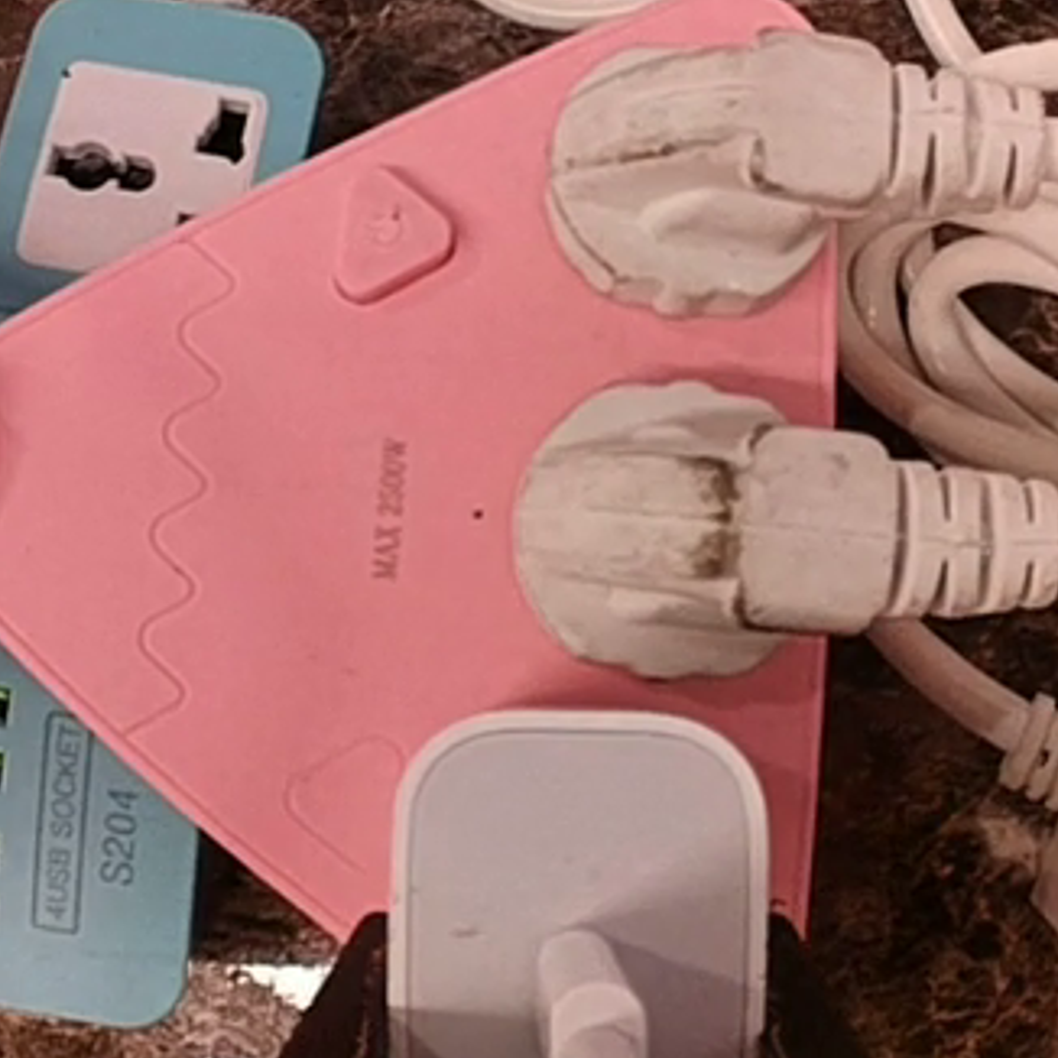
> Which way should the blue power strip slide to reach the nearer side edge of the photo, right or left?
left
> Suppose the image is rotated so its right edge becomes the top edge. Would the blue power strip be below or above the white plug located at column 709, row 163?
below
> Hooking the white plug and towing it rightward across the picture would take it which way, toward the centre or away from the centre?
away from the centre
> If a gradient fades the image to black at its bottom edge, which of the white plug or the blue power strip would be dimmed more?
the blue power strip
